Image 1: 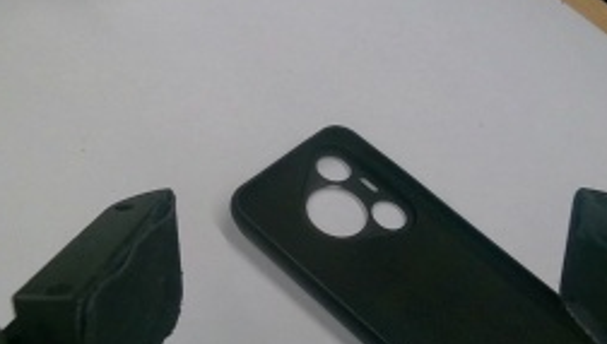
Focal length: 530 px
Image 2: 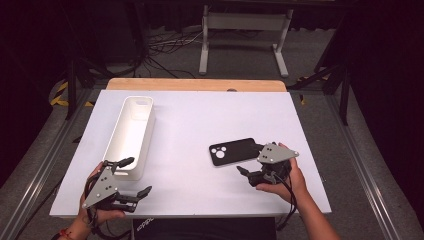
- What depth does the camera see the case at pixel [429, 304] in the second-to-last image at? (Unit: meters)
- 0.216 meters
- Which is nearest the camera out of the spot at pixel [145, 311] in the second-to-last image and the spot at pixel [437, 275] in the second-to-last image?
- The spot at pixel [145, 311] in the second-to-last image
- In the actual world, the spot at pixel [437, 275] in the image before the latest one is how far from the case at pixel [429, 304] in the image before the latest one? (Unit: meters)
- 0.015 meters
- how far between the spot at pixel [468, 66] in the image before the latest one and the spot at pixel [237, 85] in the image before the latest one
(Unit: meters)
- 0.155 meters
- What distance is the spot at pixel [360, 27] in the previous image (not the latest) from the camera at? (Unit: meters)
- 0.341 meters
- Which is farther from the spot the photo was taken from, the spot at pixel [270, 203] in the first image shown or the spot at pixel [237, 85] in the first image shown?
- The spot at pixel [237, 85] in the first image shown
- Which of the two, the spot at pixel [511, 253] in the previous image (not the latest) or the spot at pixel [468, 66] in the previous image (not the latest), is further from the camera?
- The spot at pixel [468, 66] in the previous image (not the latest)
